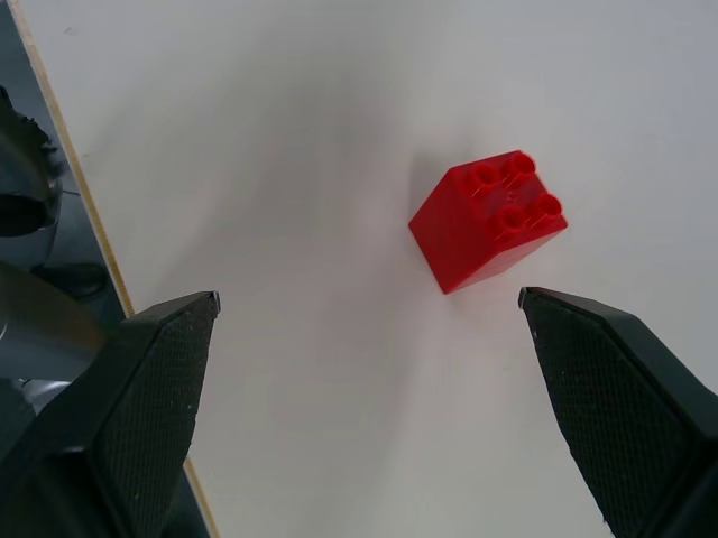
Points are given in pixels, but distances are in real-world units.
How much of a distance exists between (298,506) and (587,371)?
85mm

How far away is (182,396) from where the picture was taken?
3.16 inches

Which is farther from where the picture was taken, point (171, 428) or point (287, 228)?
point (287, 228)

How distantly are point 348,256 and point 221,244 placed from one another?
0.04 meters

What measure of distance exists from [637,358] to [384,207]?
116 mm

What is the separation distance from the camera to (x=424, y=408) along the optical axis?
14.2 cm

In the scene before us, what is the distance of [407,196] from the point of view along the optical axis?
177mm

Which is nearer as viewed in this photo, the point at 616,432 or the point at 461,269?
the point at 616,432

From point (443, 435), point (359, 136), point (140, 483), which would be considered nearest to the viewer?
point (140, 483)

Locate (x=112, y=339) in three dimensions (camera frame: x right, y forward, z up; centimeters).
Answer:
(-3.9, 7.1, -1.2)

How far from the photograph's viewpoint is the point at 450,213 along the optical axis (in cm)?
14.2

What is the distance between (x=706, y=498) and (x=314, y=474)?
3.67 inches

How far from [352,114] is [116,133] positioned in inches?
3.61

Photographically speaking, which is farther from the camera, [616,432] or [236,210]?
[236,210]

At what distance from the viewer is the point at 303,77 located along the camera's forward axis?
0.19 meters

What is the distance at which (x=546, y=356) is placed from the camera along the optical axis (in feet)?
0.30

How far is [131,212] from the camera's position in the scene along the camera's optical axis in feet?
0.48

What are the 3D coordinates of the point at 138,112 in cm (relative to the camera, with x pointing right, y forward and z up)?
(-7.9, 16.3, 5.8)

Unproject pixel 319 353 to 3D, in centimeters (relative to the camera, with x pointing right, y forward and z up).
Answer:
(-1.0, 14.0, -2.7)

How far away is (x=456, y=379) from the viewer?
14.8 cm

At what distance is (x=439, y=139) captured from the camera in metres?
0.19

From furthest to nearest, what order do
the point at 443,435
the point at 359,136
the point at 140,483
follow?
the point at 359,136 > the point at 443,435 > the point at 140,483
